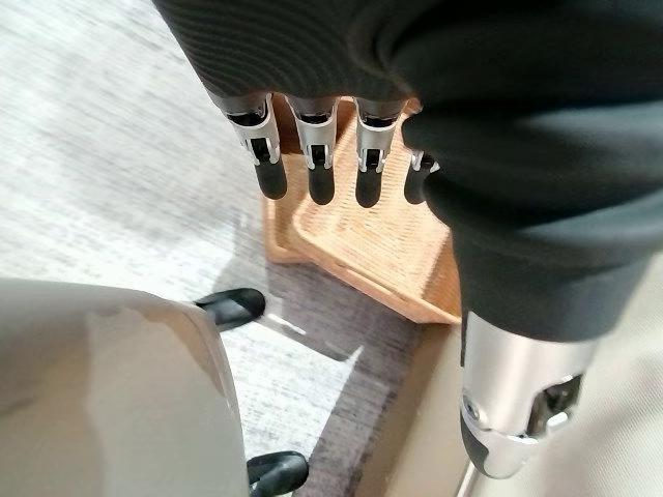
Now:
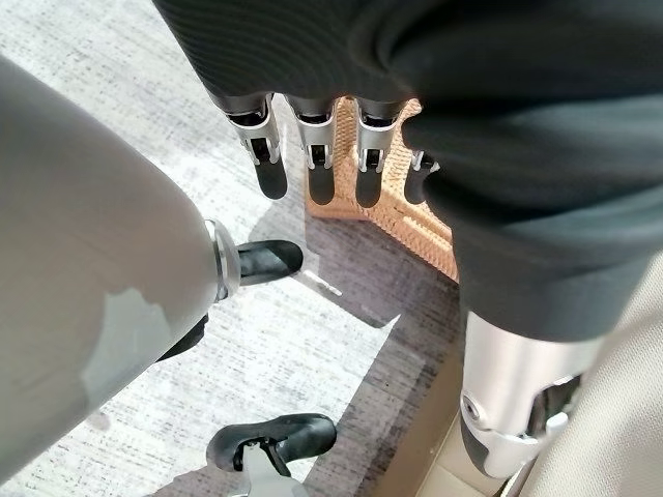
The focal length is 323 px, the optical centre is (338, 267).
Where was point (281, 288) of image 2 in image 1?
[246, 333]
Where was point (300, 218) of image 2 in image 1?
[262, 266]
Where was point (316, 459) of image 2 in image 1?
[291, 495]
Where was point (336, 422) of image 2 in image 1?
[307, 457]
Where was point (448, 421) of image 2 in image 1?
[399, 451]
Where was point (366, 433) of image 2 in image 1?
[337, 464]
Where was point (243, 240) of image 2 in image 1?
[207, 292]
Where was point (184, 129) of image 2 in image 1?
[145, 194]
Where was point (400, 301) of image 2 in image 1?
[362, 333]
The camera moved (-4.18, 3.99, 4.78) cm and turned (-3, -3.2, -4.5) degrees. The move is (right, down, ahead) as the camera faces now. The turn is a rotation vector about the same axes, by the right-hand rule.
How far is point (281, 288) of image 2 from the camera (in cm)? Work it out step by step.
Same point in image 1: (246, 333)
Lens distortion: small
Without the rotation = (246, 333) rotated by (3, 3.2, 4.5) degrees = (262, 308)
Parallax in y = 308 - 288 = 20 px
Pixels from centre = 308 - 267 = 41 px
Depth = (focal length * move down - pixels from centre * move ahead) / parallax = (323 * 3.99 - 41 * 4.78) / 20 = (1288.77 - 195.98) / 20 = 1092.79 / 20 = 54.6 cm
